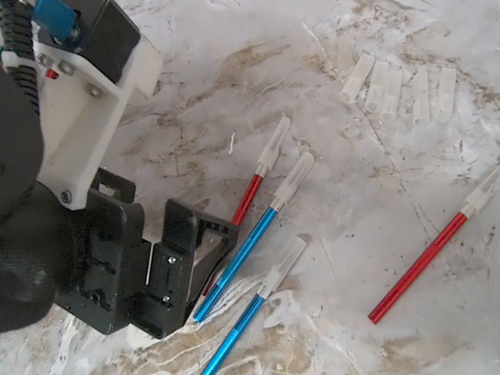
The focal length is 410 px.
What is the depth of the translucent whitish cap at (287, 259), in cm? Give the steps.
Physical span ≈ 4.9 cm
Opposite edges: (260, 295), (303, 240)
Span in the image = √((303 - 260)² + (295 - 240)²) = 70 px
Distance = focal length · physical span / span in the image = 410 · 4.9 / 70 = 28.7 cm
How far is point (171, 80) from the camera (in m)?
0.355
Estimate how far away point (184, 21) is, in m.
0.371
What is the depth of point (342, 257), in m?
0.294
